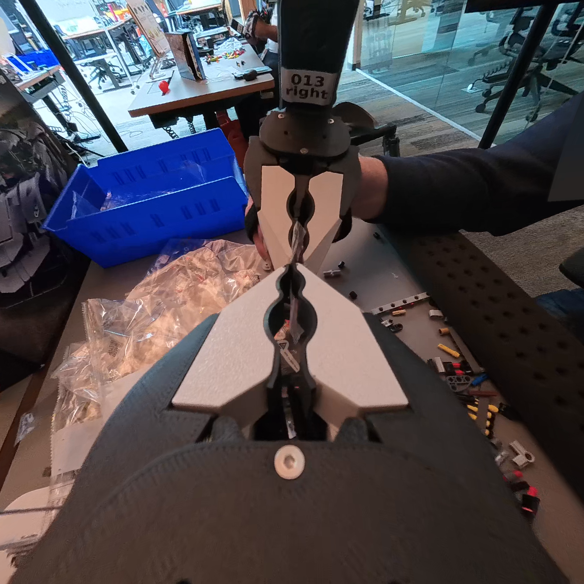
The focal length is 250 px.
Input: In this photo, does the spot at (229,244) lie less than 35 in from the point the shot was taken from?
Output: yes
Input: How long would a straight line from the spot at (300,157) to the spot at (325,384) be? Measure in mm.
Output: 176 mm
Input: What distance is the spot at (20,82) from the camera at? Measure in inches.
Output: 80.0 in
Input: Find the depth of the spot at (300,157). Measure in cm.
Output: 18.8 cm
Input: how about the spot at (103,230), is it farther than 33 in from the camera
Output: no
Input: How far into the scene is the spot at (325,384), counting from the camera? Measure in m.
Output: 0.069 m
